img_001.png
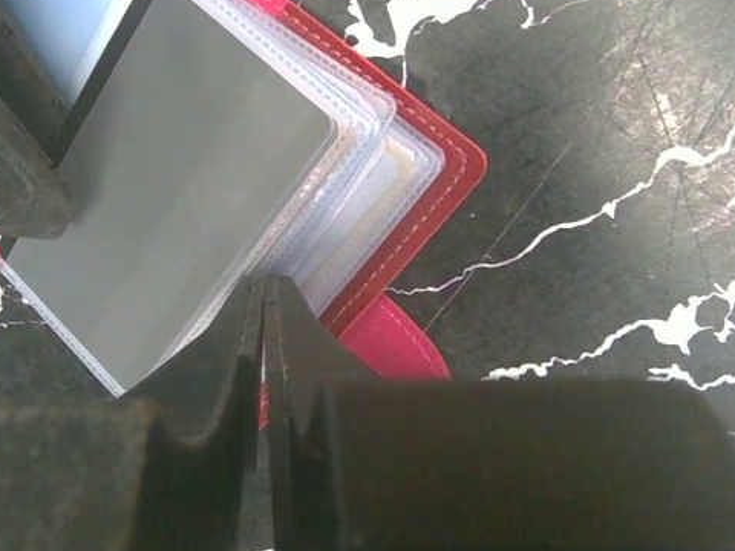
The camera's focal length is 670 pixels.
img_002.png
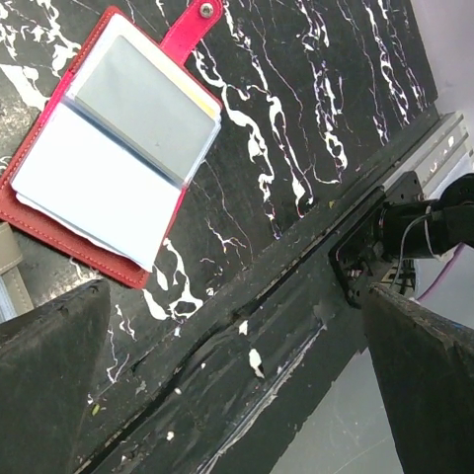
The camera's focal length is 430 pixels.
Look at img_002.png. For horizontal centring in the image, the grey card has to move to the right.
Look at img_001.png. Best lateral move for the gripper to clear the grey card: right.
